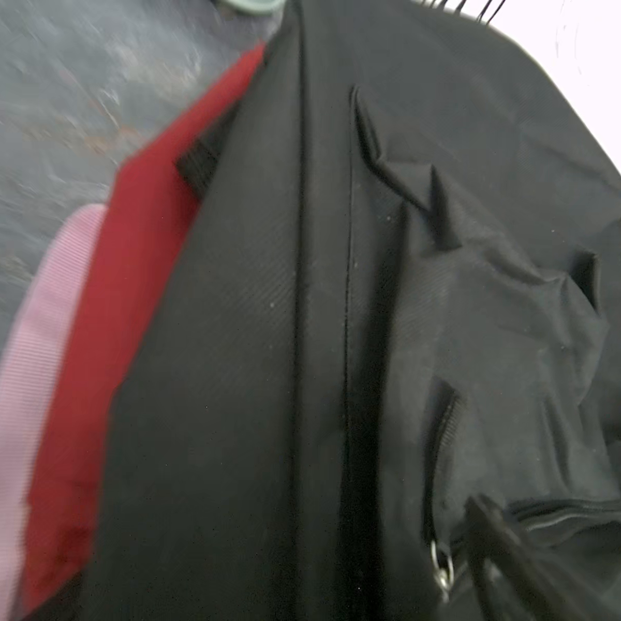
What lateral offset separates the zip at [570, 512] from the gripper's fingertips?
I'd say 12.3 cm right.
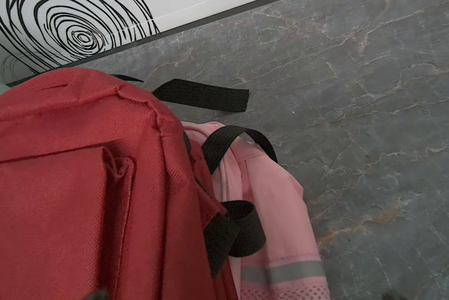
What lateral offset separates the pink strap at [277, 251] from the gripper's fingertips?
I'd say 2.1 cm right.
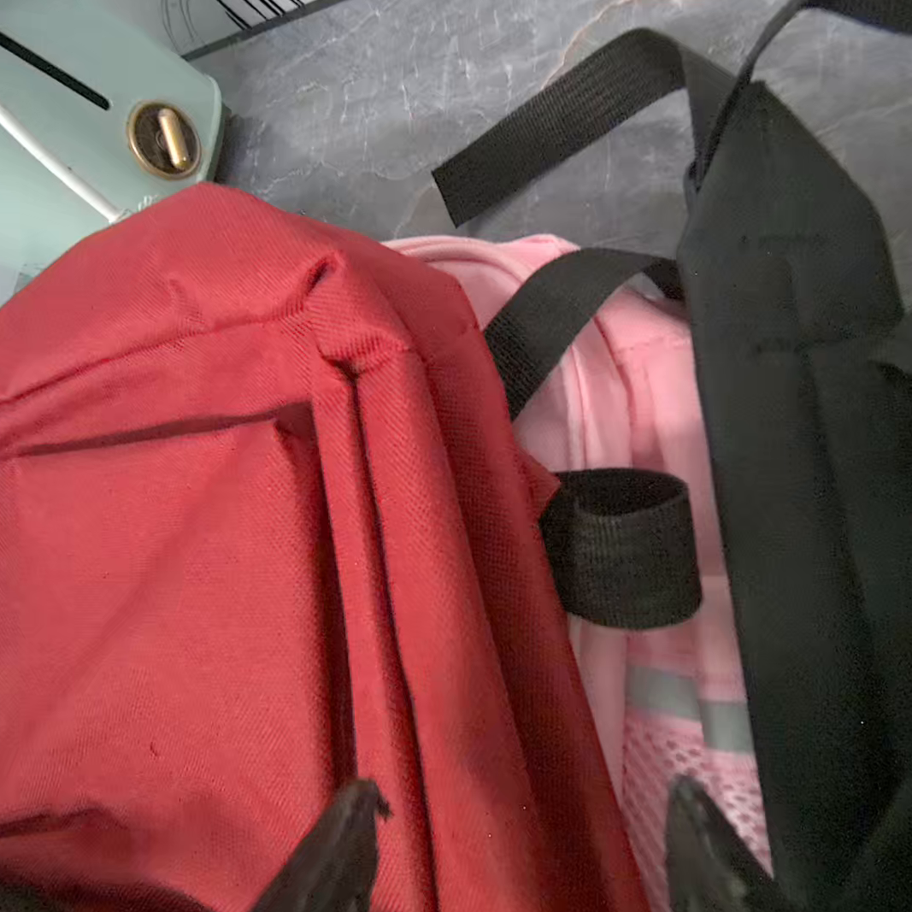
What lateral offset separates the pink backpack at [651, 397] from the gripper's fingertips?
I'd say 3.3 cm right.
